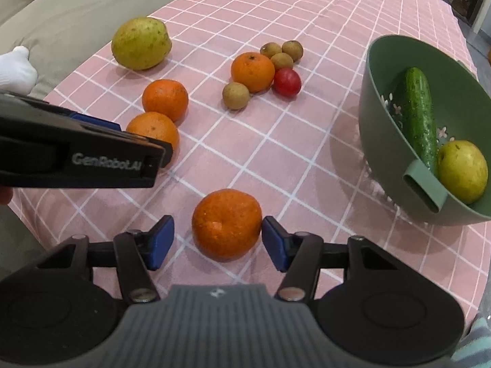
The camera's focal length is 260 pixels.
Question: A gripper starting at the camera moves straight at a fixed speed. Which of the yellow fruit at (141,43) or the green colander at (415,178) takes more time to reach?
A: the yellow fruit
B: the green colander
Answer: A

Question: If the red fruit at (286,81) were tagged 'small' and the yellow fruit at (141,43) tagged 'large', would the tags be wrong?
A: yes
B: no
Answer: B

Question: If you rotated this photo by 180 degrees, would the yellow fruit at (141,43) be the lower of the two, compared with the green colander at (415,178)?
A: yes
B: no
Answer: A

Question: The arm sets a ruler down so it separates the green colander at (415,178) from the yellow fruit at (141,43). Which side of the ruler is the yellow fruit at (141,43) on in the image, left or right?
A: left
B: right
Answer: A

Question: Moving straight from the camera at a steady speed, which of the red fruit at (286,81) or the green colander at (415,178) would be reached sooner?
A: the red fruit
B: the green colander
Answer: B

Question: Turn the image upside down: which of the green colander at (415,178) or the red fruit at (286,81) would now appear lower?
A: the green colander
B: the red fruit
Answer: B

